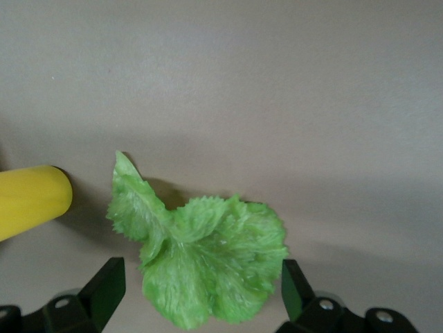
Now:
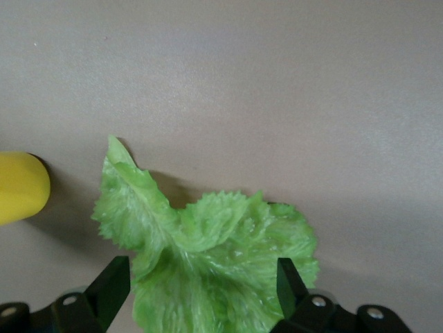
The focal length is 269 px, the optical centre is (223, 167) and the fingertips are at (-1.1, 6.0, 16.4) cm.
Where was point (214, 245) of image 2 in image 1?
[202, 237]
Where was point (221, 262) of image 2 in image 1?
[209, 249]
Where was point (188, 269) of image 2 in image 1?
[183, 255]
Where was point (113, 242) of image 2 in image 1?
[124, 235]
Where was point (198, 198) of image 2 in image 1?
[186, 202]
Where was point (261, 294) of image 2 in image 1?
[243, 274]
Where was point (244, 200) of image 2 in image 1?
[223, 202]
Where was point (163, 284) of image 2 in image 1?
[164, 267]
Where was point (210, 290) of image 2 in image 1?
[202, 271]
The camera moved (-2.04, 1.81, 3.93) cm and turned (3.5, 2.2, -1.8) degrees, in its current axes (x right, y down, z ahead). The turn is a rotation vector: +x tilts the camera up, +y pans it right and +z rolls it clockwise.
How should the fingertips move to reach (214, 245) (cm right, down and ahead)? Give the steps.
Match in image 1: (202, 237)
Lens distortion: small
Corrected for the turn = (202, 237) rotated by (-3.5, -2.2, 1.8) degrees = (189, 254)
Shift in x = 189 - 214 = -25 px
Pixels from centre = 189 - 223 = -34 px
Depth = (focal length · move right - pixels from centre · move ahead) / shift = (269 · (-2.04) - (-34) · 3.93) / (-25) = (-548.76 - (-133.62)) / (-25) = -415.14 / (-25) = 16.6 cm
Right of the camera = (x - centre x) · depth / focal length = (214 - 223) · 16.6 / 269 = -0.6 cm
Down from the camera = (y - centre y) · depth / focal length = (245 - 167) · 16.6 / 269 = 4.8 cm
From the fingertips = (right, down, depth) - fingertips = (-0.6, 4.8, 16.6) - (-1.1, 6.0, 16.4) = (0.5, -1.2, 0.2) cm
Between the fingers? maybe
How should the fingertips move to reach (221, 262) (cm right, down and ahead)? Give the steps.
Match in image 1: (209, 249)
Lens distortion: small
Corrected for the turn = (209, 249) rotated by (-3.5, -2.2, 1.8) degrees = (195, 267)
Shift in x = 195 - 221 = -26 px
Pixels from centre = 195 - 223 = -28 px
Depth = (focal length · move right - pixels from centre · move ahead) / shift = (269 · (-2.04) - (-28) · 3.93) / (-26) = (-548.76 - (-110.04)) / (-26) = -438.72 / (-26) = 16.9 cm
Right of the camera = (x - centre x) · depth / focal length = (221 - 223) · 16.9 / 269 = -0.1 cm
Down from the camera = (y - centre y) · depth / focal length = (262 - 167) · 16.9 / 269 = 6.0 cm
From the fingertips = (right, down, depth) - fingertips = (-0.1, 6.0, 16.9) - (-1.1, 6.0, 16.4) = (1.0, 0.0, 0.5) cm
Between the fingers? maybe
